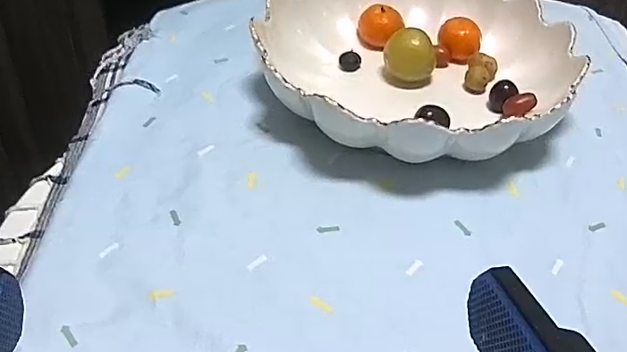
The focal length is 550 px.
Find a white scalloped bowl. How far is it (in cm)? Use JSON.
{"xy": [537, 36], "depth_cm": 45.4}
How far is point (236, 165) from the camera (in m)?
0.406
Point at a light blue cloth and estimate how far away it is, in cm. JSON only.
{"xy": [295, 295], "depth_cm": 30.6}
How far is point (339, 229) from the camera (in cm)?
34.8
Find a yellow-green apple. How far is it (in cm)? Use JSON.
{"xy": [409, 56], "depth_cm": 45.0}
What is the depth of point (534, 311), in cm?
8.4
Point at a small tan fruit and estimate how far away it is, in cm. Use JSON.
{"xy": [479, 72], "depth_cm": 44.4}
